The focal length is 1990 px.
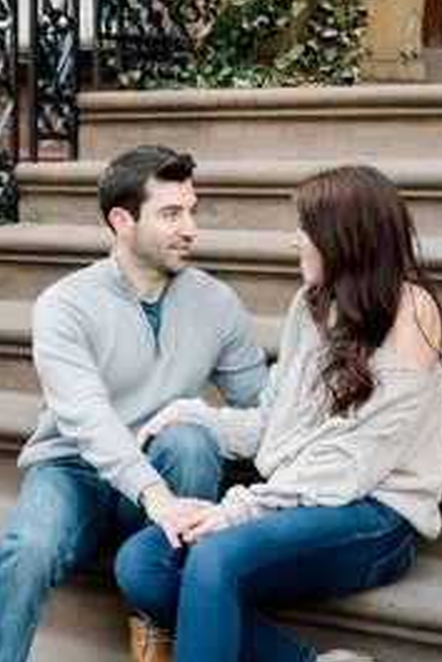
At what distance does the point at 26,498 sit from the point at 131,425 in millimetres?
301

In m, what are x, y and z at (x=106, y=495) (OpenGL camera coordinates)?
(-0.25, -0.36, -4.38)

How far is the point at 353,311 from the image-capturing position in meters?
4.02

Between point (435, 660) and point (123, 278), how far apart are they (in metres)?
1.08

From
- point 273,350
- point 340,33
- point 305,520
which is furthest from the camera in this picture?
point 340,33

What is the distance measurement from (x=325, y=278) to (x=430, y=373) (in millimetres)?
284

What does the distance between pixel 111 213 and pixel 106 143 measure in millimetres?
2107

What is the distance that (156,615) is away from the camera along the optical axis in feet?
13.6

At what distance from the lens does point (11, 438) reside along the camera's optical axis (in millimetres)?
5133

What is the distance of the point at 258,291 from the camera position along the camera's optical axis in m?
5.43

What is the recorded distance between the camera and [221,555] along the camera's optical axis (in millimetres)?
3850

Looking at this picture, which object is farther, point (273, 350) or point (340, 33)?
point (340, 33)

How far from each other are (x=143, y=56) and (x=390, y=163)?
1.59 meters

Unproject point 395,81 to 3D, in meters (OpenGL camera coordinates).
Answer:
(0.59, 0.84, -6.67)

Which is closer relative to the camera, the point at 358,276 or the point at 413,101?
the point at 358,276

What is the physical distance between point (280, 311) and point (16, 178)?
1.33 m

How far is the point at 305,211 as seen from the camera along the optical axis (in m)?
4.09

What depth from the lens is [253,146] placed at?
6125 mm

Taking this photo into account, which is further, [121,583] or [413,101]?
[413,101]

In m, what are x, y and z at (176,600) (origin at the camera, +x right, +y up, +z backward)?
(-0.09, -0.55, -4.09)

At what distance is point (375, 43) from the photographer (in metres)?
6.58

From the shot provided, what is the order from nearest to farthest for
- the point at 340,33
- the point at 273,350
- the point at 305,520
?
the point at 305,520
the point at 273,350
the point at 340,33

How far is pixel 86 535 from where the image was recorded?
4330 millimetres
